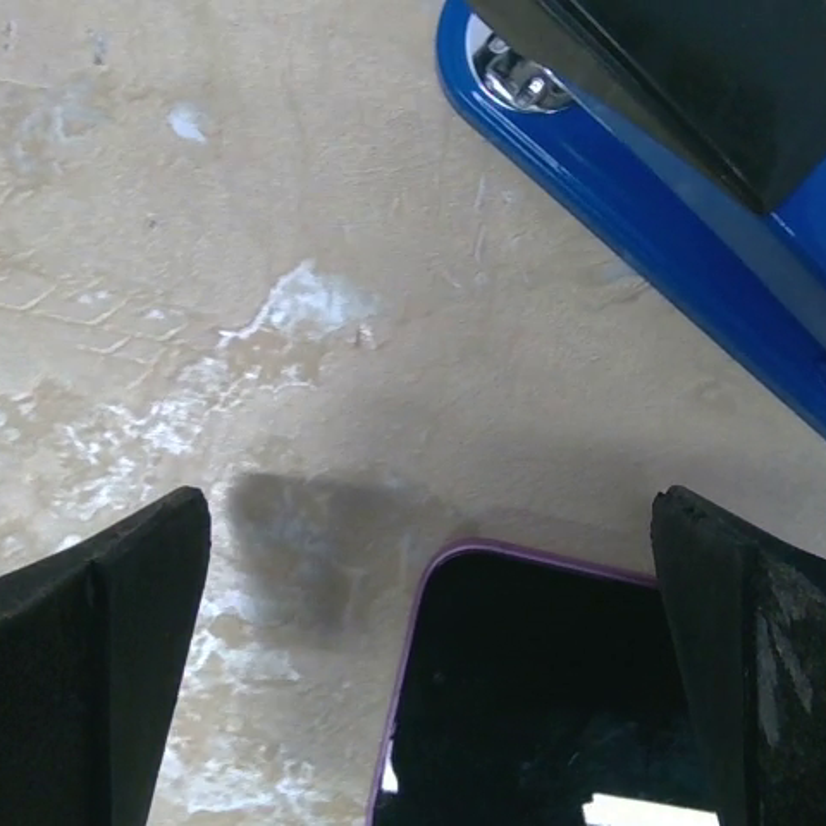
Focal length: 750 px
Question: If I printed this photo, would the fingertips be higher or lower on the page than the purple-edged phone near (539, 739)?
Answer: higher

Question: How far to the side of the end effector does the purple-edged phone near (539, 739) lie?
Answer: right: 2.2 cm

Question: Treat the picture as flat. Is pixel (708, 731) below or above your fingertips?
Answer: below

